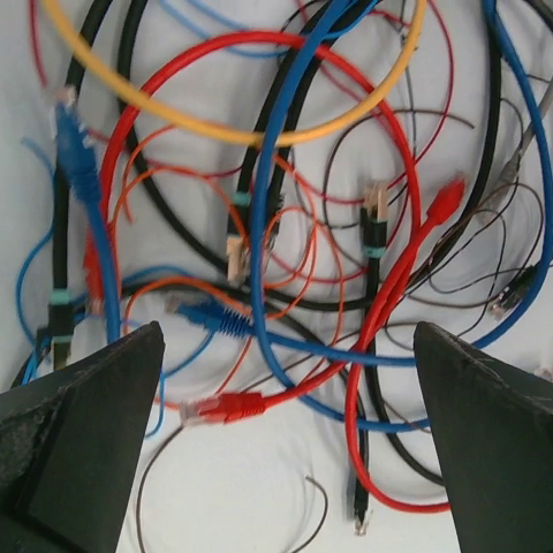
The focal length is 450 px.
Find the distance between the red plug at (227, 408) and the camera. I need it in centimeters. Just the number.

21.7

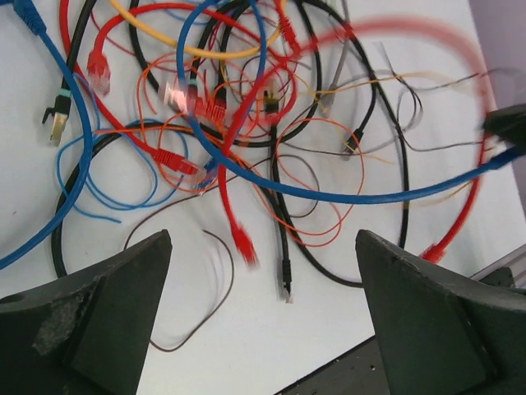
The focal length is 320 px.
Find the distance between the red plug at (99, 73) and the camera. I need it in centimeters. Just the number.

26.5

